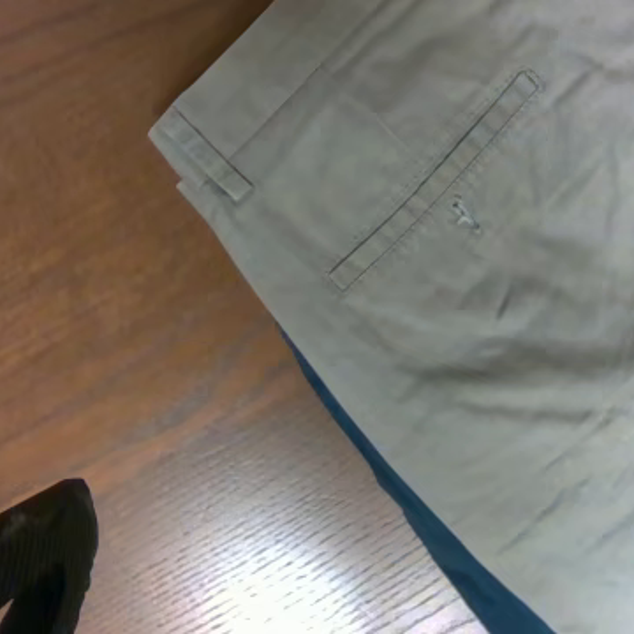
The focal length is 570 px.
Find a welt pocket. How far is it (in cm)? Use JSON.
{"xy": [523, 87], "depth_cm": 27.0}
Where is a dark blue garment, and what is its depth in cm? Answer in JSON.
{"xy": [495, 606], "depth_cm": 30.9}
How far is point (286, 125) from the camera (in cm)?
26.3
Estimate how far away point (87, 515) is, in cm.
9.7
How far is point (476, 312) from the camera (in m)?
0.28
